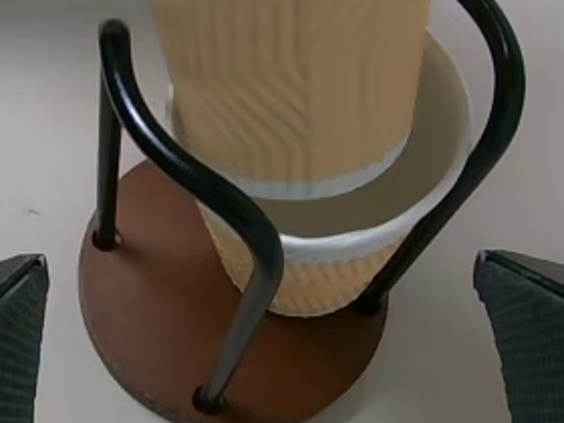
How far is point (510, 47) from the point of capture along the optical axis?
0.186 meters

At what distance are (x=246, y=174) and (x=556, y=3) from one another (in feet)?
0.817

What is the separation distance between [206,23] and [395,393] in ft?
0.532

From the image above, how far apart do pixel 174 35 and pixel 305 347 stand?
135 millimetres

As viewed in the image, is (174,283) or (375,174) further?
(174,283)

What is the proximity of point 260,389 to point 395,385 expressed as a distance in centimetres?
4.8

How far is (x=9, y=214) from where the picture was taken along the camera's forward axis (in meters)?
0.270

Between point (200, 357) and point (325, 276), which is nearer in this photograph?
point (325, 276)

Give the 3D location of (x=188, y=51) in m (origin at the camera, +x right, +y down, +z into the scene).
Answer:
(-0.019, -0.032, 0.157)

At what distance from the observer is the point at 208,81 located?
16.1 cm

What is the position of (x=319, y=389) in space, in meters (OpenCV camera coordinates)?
(0.011, 0.056, 0.256)

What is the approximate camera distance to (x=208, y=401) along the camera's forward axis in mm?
238

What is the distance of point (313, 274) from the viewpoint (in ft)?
0.648

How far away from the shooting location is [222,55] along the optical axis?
154 mm

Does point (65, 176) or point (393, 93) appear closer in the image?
point (393, 93)

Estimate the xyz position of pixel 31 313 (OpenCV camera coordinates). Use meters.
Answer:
(-0.030, 0.012, 0.094)

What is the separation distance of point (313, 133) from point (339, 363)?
114 millimetres

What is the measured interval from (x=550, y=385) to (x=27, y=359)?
0.191ft

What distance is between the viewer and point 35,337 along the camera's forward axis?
96 millimetres

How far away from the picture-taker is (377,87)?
16.6cm

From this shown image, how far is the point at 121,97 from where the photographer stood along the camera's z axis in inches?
6.23
